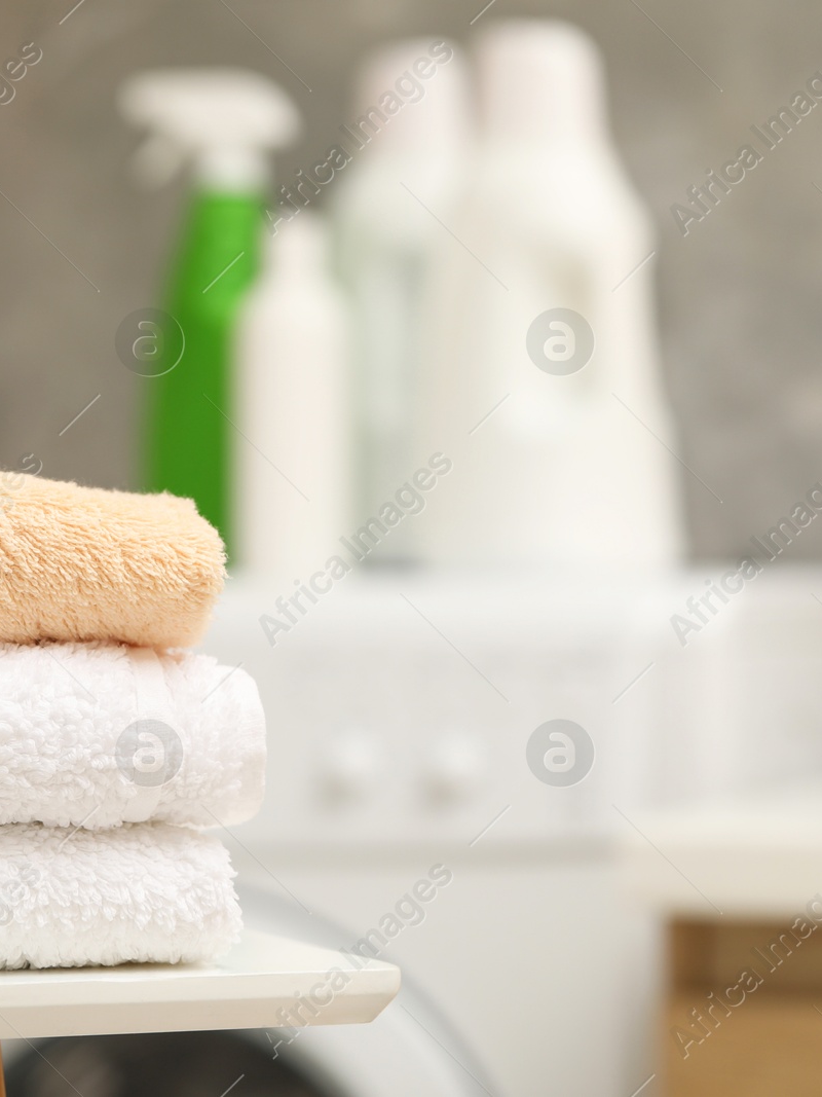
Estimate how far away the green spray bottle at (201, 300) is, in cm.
244.1
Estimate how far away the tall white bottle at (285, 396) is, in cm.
238.1
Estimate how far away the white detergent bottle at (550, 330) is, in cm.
238.1
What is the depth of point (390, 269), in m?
2.443
